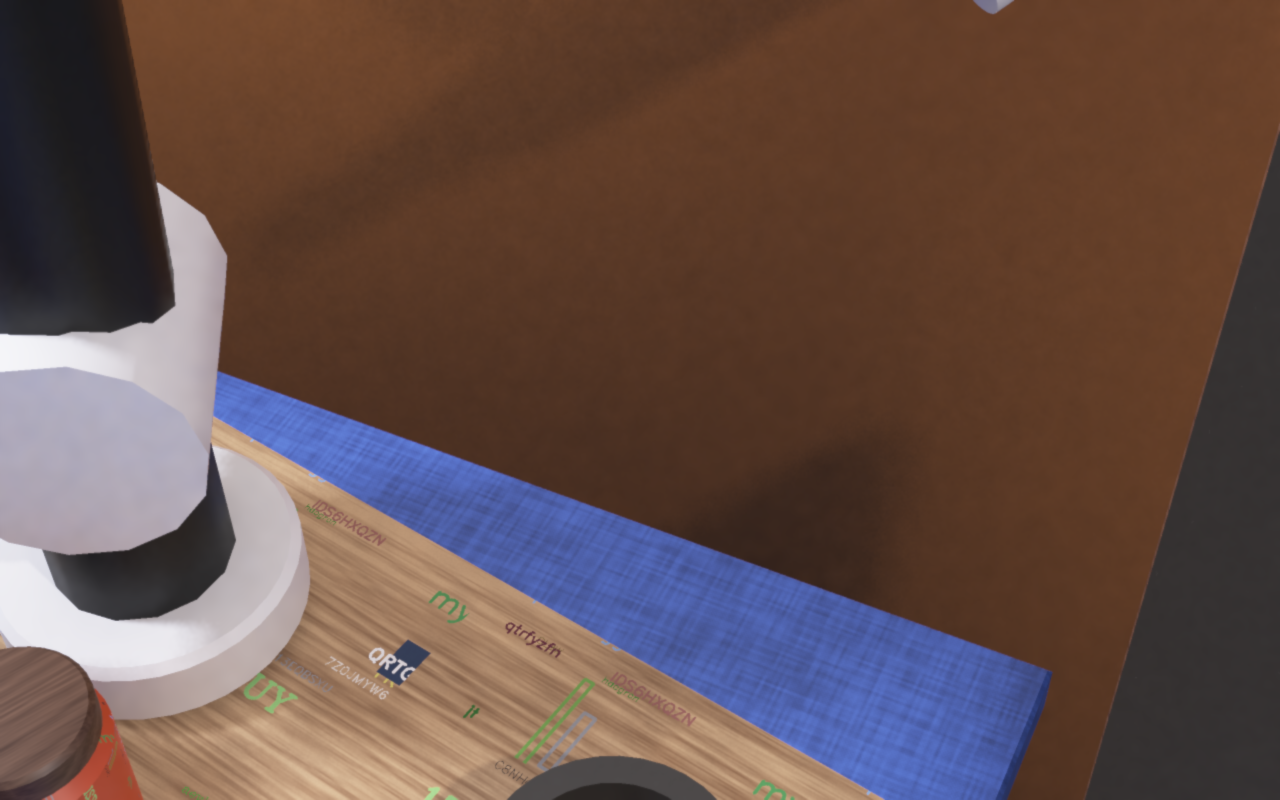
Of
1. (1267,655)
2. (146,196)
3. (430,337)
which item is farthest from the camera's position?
(1267,655)

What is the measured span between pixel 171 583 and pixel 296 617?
62mm

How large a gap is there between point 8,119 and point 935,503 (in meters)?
0.755

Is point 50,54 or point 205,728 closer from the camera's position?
point 50,54

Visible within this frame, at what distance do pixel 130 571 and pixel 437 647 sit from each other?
135mm

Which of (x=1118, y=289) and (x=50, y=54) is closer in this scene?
(x=50, y=54)

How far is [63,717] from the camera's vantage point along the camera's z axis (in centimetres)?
63.7

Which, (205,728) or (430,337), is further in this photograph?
(430,337)

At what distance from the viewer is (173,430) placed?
68.0 cm

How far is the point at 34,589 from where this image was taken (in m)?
0.792

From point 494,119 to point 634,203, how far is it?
102mm

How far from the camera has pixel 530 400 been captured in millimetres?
1340

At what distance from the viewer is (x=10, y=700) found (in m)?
0.642

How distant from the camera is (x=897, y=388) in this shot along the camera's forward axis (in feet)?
3.829

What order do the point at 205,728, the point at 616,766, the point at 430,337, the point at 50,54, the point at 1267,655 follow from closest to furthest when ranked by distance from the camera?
the point at 50,54, the point at 616,766, the point at 205,728, the point at 430,337, the point at 1267,655

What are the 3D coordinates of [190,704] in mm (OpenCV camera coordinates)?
(-187, 127, 784)

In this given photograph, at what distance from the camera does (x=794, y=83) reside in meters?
1.043

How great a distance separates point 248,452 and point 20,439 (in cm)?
22.1

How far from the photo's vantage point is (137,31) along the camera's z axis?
1263 millimetres

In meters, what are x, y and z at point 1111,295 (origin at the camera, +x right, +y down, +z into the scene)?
(0.262, -0.058, 1.043)

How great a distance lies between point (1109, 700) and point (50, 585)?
29.73 inches

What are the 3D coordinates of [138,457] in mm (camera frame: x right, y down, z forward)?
(-183, 21, 688)

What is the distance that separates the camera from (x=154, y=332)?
2.248ft
